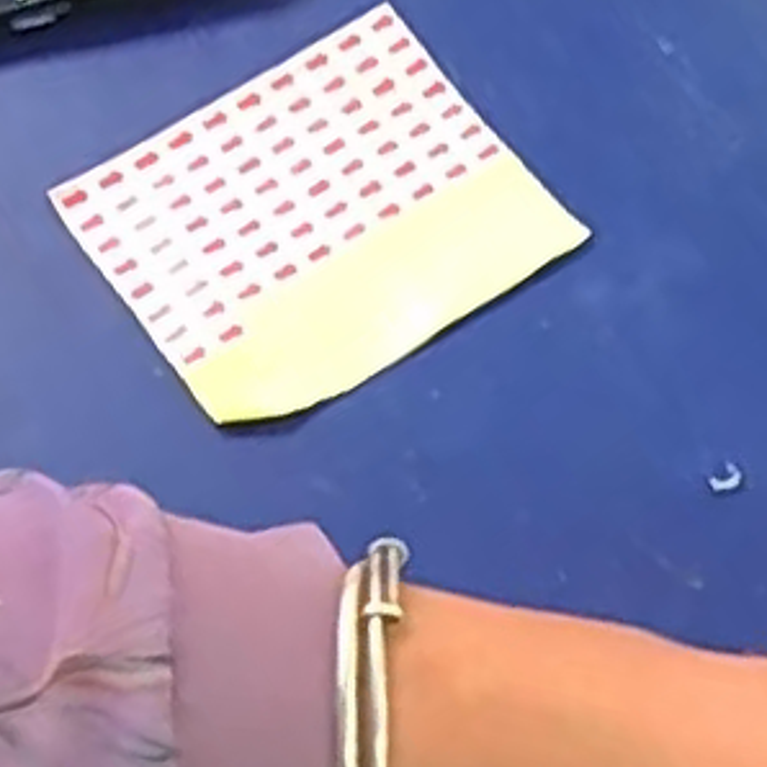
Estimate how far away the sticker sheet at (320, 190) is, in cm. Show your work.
Endpoints: (150, 343), (490, 125)
Actual size ≈ 11.8 cm
Size in the image = √((490 − 150)² + (343 − 125)²) = 404 px
Focal length ≈ 1440 px
Distance = focal length × actual size / size in the image = 1440 × 11.8 / 404 = 42.1 cm
